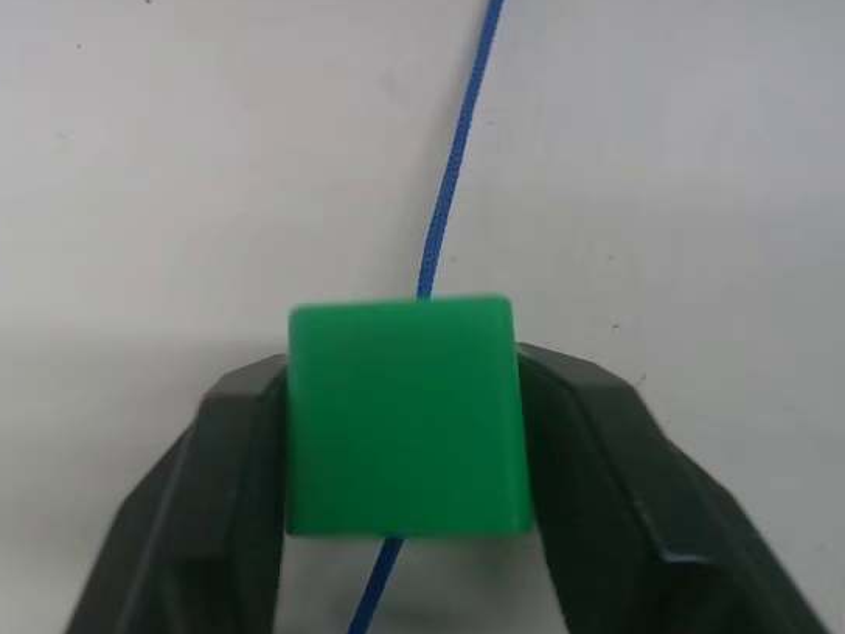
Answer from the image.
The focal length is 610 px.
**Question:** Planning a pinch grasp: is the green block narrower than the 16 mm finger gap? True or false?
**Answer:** false

